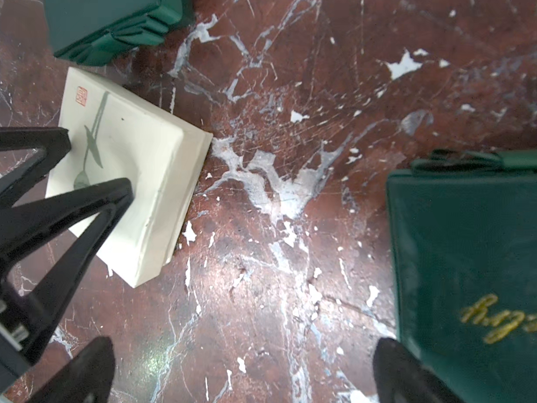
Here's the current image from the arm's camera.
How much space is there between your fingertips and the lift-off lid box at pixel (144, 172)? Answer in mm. 94
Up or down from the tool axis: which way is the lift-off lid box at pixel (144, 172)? up
